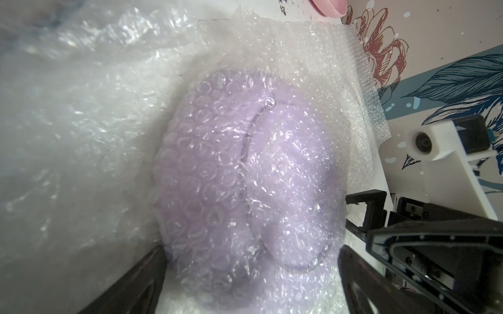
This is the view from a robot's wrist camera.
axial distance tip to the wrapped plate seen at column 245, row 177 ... 2.0 cm
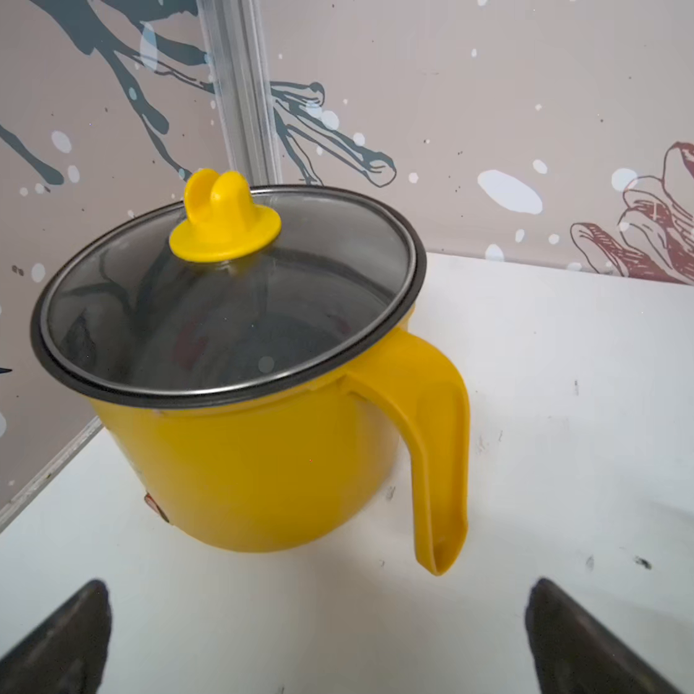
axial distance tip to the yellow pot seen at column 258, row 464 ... 6.1 cm
